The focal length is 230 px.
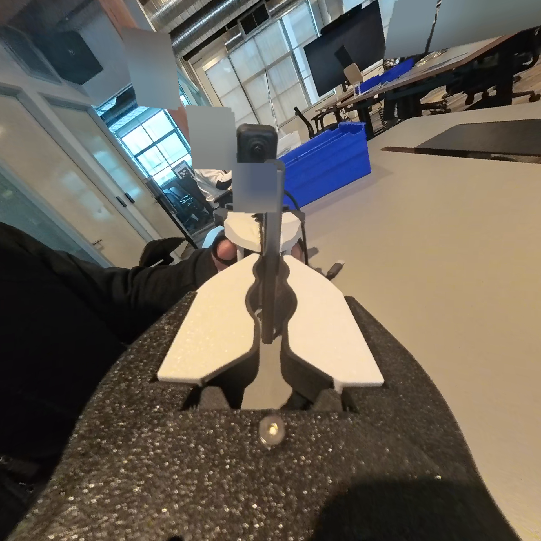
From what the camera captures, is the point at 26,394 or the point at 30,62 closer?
the point at 26,394

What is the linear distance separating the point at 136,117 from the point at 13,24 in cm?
185.2

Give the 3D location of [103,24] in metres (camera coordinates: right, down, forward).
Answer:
(-2.251, -3.316, 3.065)

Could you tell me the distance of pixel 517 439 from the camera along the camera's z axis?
0.123 metres

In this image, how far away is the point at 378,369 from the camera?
0.212 ft

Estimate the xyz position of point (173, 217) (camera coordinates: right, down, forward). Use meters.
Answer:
(-0.781, -0.428, 1.821)

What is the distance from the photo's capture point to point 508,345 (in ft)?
0.514

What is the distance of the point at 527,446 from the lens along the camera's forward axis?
120mm

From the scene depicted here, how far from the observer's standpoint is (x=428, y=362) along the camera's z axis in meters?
0.172

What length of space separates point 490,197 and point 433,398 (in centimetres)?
33.5

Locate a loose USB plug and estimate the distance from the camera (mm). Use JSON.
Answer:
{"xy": [336, 268], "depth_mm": 306}

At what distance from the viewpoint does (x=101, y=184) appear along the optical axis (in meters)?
2.784

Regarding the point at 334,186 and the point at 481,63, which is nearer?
the point at 334,186

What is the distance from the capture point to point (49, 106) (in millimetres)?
2539

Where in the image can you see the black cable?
(305,243)

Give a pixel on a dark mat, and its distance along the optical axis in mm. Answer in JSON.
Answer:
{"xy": [483, 137], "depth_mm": 394}

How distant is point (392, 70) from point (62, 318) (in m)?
3.718

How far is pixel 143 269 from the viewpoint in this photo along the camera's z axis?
0.438 m

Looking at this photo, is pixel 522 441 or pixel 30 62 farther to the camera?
pixel 30 62

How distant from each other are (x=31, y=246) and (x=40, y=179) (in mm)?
2646
